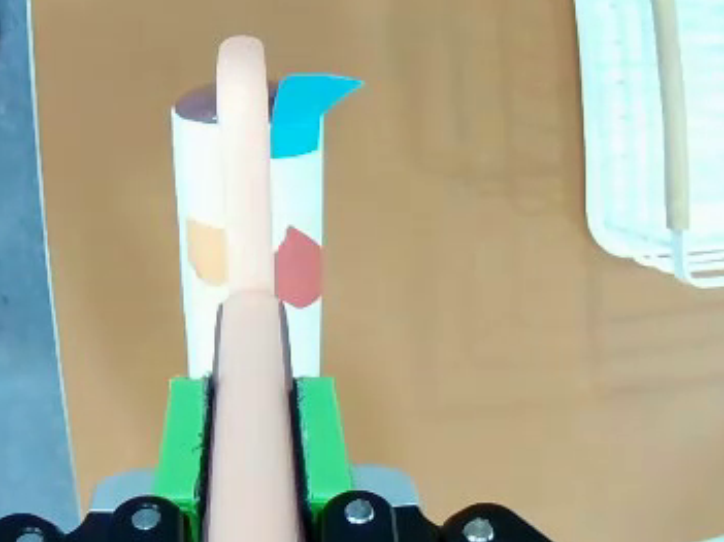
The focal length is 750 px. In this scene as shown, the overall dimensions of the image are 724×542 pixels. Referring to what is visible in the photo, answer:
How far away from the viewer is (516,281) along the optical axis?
51.1 centimetres

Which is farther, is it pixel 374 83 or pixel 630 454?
pixel 630 454

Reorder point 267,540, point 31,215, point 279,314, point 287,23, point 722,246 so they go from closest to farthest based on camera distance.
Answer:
point 267,540, point 279,314, point 287,23, point 722,246, point 31,215

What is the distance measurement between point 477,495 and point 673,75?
1.052 ft

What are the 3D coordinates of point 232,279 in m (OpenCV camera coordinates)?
(-0.027, 0.002, 0.158)

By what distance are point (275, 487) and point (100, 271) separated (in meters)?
0.40

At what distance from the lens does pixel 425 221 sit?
499 millimetres

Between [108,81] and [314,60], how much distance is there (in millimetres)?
137

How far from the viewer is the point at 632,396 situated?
21.02 inches

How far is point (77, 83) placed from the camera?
45.8 centimetres

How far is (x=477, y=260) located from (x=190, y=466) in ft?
1.32

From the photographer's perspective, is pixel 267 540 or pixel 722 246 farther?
pixel 722 246

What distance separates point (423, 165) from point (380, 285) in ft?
0.28

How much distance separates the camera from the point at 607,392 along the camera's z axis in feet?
1.74

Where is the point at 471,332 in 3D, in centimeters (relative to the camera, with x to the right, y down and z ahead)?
(7.6, 4.3, 51.2)

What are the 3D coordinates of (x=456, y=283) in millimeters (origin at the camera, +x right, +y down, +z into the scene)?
(65, 9, 506)

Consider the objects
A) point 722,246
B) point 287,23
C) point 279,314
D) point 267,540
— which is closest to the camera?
point 267,540

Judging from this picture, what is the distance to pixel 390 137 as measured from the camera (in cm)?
48.8

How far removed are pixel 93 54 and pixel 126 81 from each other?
30 mm

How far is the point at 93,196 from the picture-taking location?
0.47 meters

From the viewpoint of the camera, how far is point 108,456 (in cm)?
49.3

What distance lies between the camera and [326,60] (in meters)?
0.48

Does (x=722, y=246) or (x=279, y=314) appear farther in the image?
(x=722, y=246)
